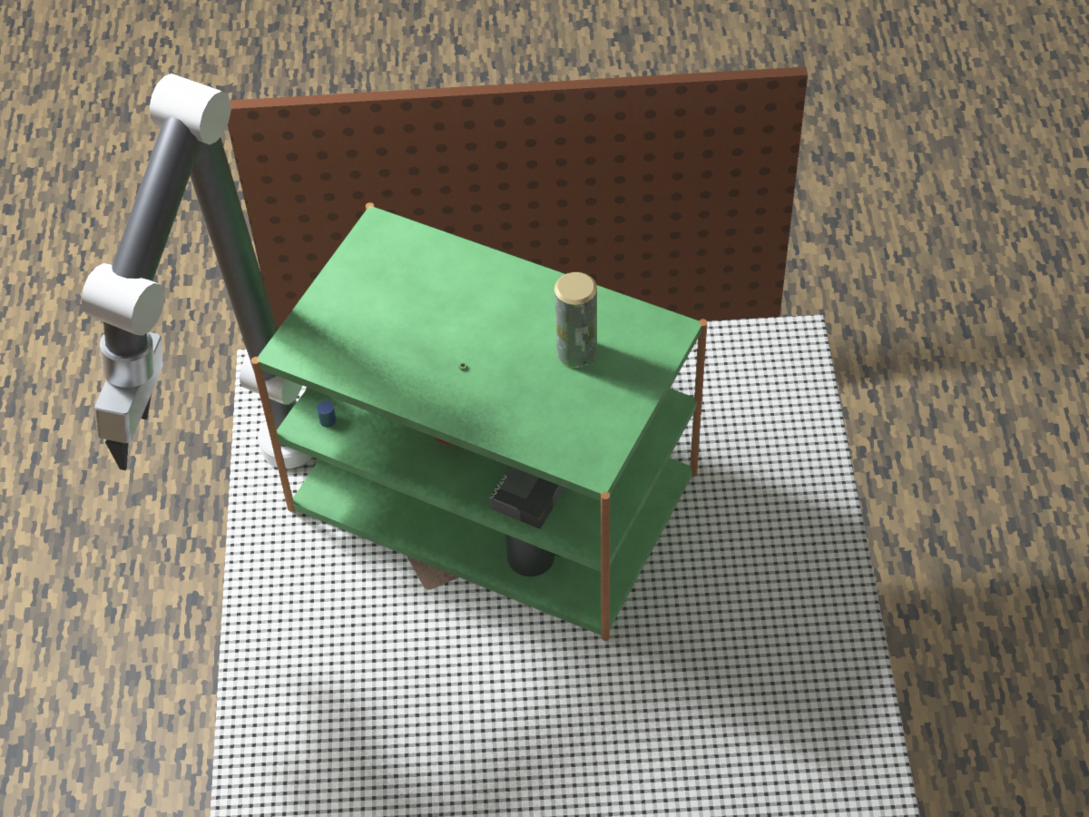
Query: The box near 524,497 and the spot at pixel 154,636: distance in m? Return JSON.
Result: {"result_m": 1.17}
Query: Tell me the distance from the viewpoint to the cap near 326,414. (Unit: m) Return JSON.
Result: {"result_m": 2.53}
Query: Checking: how far is the box near 524,497 from my camera right now in m? Return JSON.
Result: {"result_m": 2.44}
Query: How far does the cap near 326,414 sit from the spot at pixel 451,339 in m? Return JSON.
Result: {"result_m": 0.23}
Query: Which of the can near 576,319 and the spot at pixel 917,522 is at the front, depth-wise? Return JSON.
Result: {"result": "can near 576,319"}
Query: I'm trying to figure out how much farther back the spot at pixel 445,219 is than the spot at pixel 451,339. Any idea in m? Return JSON.
Result: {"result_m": 0.76}
Query: quick q: the spot at pixel 822,638 under 2 m from the cam? Return JSON.
Result: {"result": false}
